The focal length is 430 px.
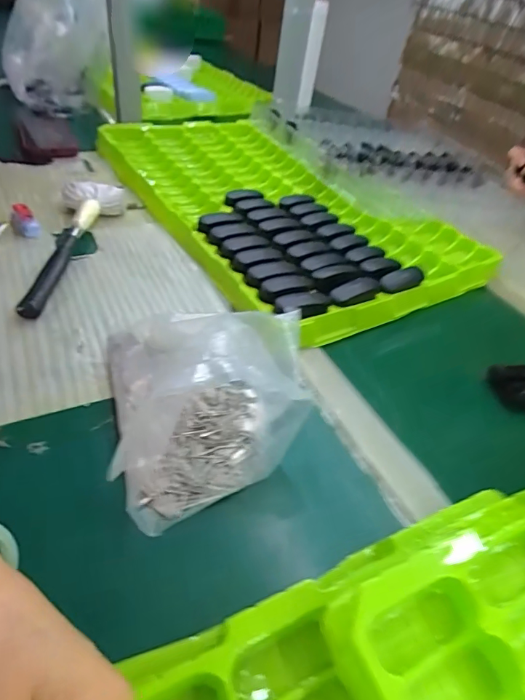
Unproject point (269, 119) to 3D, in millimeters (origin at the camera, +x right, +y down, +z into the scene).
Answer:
(13, -449, 848)

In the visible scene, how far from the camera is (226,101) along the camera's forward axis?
1.05m

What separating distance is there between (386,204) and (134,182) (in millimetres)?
384

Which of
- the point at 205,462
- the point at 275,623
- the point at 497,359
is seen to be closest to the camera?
the point at 275,623

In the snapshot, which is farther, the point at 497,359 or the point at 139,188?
the point at 139,188

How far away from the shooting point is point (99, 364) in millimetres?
402

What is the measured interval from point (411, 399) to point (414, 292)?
14.1 cm

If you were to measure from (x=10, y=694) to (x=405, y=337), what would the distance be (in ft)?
1.49

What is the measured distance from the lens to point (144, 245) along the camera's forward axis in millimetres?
541

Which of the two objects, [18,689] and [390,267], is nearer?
[18,689]

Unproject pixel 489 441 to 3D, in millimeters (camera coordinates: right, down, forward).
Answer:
(231, 93, 444)

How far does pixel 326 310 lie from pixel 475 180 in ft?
1.88

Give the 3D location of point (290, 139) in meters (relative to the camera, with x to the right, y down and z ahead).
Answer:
(0.051, -0.386, 0.797)

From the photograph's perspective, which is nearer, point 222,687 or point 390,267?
point 222,687

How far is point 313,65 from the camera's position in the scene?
0.91 metres

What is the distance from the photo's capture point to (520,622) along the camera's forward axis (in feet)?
0.86

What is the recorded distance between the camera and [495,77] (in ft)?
3.54

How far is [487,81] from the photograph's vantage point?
1118 millimetres

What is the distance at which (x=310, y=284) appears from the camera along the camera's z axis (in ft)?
1.59

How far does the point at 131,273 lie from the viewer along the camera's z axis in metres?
0.51

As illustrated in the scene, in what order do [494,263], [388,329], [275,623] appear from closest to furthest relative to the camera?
[275,623] < [388,329] < [494,263]

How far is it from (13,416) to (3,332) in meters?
0.11

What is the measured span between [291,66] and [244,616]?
3.437ft
